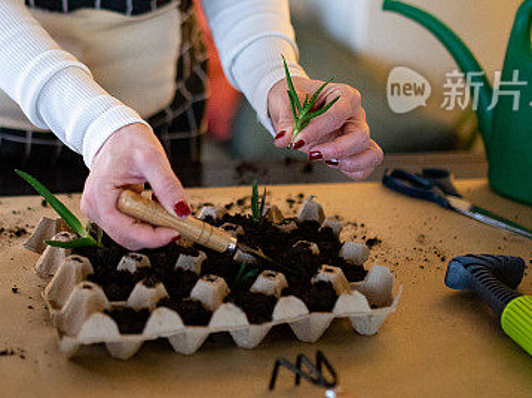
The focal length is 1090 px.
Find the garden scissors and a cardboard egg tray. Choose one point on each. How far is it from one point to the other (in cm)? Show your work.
Garden scissors: at (452, 202), depth ≈ 108.8 cm
Cardboard egg tray: at (210, 291), depth ≈ 82.5 cm
Gap in the image plane ≈ 26.7 cm
Depth gap = 108.8 − 82.5 = 26.3 cm
Total distance = √(gap in the image plane² + depth gap²) = √(26.7² + 26.3²) = 37.5 cm
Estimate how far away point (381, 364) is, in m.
0.81
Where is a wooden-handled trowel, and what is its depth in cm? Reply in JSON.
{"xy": [190, 227], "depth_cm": 86.5}
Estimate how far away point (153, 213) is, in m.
0.87
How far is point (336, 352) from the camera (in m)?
0.82
